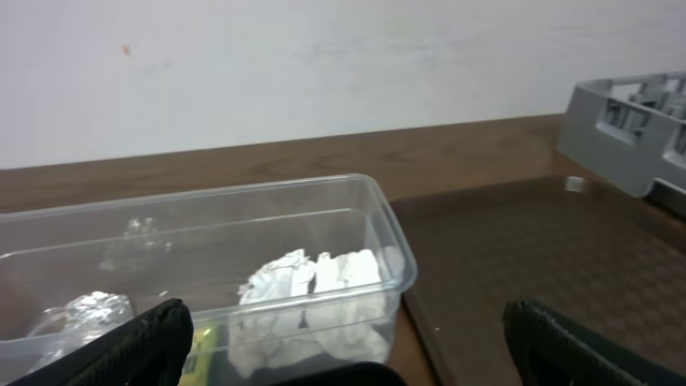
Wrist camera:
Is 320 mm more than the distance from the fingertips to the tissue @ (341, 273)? Yes.
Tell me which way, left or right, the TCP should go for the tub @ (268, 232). I'm going with left.
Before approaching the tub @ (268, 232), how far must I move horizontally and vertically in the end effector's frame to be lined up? Aligning the claw with the tub @ (268, 232) in the gripper frame takes 69 mm to the left and 96 mm down.
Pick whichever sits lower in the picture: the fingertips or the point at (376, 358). In the picture, the point at (376, 358) appears lower than the fingertips.
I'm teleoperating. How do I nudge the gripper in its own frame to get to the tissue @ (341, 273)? It's 3 mm to the left, 111 mm down and 155 mm forward.
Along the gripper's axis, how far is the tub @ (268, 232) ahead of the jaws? About 194 mm along the axis.
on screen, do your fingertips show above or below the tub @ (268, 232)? The fingertips appear below the tub @ (268, 232) in the shot.
